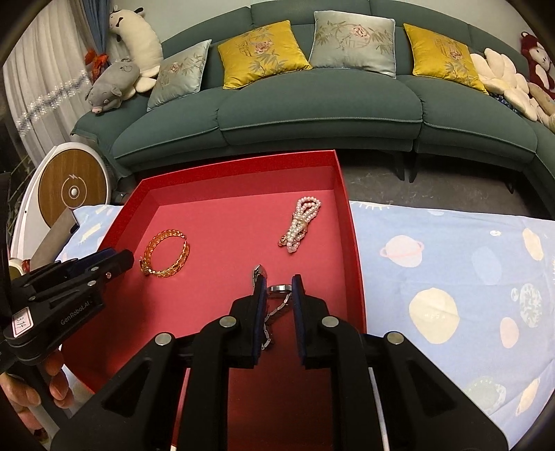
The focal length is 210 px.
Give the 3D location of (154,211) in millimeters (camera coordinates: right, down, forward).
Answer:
(-168, -18, 256)

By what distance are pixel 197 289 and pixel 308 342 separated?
0.447 ft

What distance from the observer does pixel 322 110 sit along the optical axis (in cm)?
57.2

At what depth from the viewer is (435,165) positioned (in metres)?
0.793

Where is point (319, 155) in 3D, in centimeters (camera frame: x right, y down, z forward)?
(4.1, -6.7, 19.5)

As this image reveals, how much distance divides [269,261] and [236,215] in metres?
0.071

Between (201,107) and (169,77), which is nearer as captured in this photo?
(201,107)

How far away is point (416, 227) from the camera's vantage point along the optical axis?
0.170 m

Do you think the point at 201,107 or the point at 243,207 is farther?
the point at 201,107

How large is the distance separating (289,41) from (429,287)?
3.741 ft

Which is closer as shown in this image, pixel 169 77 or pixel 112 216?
pixel 112 216

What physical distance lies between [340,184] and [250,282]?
109 millimetres

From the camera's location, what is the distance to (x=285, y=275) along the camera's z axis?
0.169 metres

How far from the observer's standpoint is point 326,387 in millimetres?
106

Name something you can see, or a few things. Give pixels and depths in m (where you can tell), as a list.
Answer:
- dark green sofa (312, 115): 0.585 m
- pearl bracelet (301, 224)

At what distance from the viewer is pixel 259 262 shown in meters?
0.182

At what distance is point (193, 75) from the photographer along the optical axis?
86.0cm

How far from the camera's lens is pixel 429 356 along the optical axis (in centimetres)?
9.9
